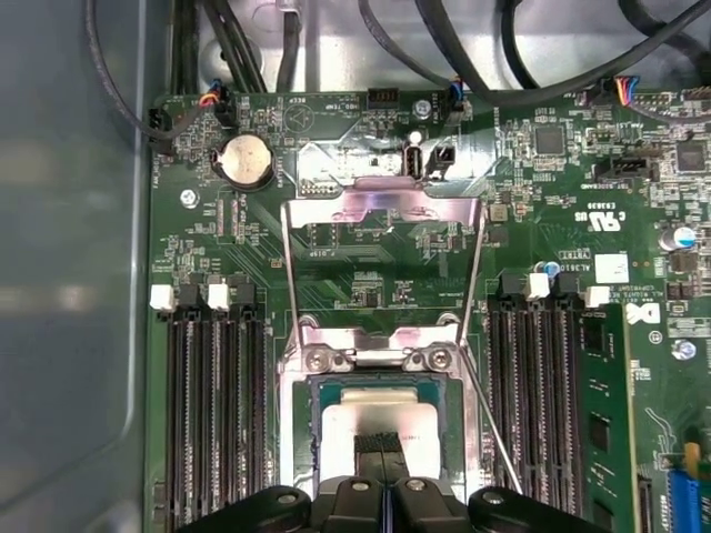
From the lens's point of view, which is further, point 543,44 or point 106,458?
point 543,44

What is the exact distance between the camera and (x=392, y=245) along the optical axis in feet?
0.576

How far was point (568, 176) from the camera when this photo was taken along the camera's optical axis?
0.178 metres

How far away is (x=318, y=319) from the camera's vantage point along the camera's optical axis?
0.173 metres

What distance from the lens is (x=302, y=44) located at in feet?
0.651

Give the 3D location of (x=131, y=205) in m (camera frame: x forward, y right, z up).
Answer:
(0.168, -0.085, 0.025)

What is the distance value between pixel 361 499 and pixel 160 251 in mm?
125

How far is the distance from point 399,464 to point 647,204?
143mm

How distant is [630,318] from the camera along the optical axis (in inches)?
6.82

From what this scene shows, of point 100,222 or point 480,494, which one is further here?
point 100,222

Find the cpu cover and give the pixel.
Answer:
(384,205)

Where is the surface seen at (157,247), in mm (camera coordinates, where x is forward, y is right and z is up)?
(176, -78, 10)

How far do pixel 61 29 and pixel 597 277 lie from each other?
0.201 m

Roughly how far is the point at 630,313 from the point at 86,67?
0.214 metres

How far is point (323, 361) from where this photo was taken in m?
0.166

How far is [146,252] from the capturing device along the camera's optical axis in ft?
0.575

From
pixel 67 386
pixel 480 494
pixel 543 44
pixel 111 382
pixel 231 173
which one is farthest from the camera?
pixel 543 44

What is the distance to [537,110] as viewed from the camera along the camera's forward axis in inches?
7.12
